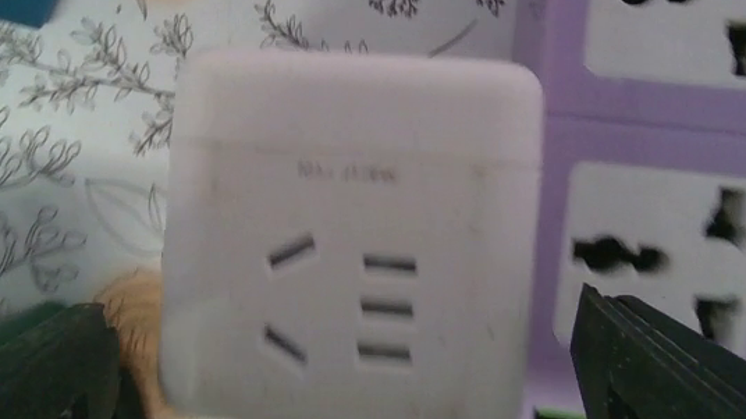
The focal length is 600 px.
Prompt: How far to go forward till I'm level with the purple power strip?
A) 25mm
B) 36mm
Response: A

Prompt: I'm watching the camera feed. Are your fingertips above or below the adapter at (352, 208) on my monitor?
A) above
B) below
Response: B

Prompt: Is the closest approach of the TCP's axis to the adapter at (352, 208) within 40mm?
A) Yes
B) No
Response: A

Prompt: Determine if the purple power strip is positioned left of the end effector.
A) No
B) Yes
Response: A

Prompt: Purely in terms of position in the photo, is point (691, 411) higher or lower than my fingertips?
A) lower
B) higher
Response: A

